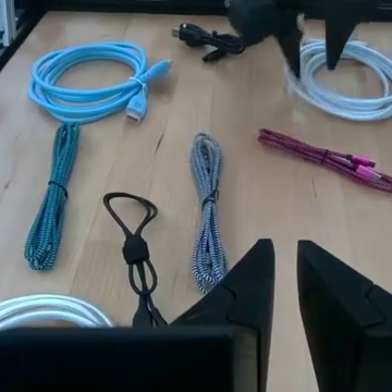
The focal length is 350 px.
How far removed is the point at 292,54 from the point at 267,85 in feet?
0.20

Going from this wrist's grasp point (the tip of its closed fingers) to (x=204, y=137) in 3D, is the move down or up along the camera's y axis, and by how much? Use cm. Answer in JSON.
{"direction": "up", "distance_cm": 7.9}

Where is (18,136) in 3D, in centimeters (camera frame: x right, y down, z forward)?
(-19.3, -6.6, 42.5)

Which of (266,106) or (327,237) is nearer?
(327,237)

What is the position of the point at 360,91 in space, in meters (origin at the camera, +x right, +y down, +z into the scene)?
(0.208, -0.133, 0.422)

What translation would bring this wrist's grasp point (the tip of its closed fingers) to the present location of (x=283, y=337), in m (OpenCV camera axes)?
(0.038, 0.088, 0.153)

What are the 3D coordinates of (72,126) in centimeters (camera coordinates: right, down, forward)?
(-13.1, -7.5, 40.9)

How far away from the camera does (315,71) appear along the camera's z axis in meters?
0.45

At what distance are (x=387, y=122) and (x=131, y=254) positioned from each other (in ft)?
1.04

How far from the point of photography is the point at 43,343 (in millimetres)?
36

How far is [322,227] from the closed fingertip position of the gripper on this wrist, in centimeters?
22.4

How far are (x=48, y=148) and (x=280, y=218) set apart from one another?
0.26 m

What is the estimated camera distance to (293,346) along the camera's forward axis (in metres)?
0.25

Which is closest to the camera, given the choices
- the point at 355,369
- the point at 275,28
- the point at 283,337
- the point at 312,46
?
the point at 355,369

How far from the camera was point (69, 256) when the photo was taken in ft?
1.06

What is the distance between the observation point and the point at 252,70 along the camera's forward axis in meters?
0.47

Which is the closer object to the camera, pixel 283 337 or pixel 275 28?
pixel 283 337

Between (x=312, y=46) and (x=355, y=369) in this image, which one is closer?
(x=355, y=369)

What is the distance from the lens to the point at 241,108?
0.42 m

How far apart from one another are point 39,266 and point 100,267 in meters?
0.05

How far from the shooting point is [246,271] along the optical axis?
0.08 metres

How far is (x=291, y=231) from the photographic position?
31.3cm

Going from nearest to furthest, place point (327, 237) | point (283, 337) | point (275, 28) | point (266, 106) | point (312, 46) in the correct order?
point (283, 337) → point (327, 237) → point (275, 28) → point (266, 106) → point (312, 46)

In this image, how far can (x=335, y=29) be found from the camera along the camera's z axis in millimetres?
381

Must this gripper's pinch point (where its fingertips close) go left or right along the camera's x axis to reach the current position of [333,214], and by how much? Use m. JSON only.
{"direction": "right", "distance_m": 0.102}

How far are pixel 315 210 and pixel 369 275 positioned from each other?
3.05 inches

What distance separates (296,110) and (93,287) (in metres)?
0.29
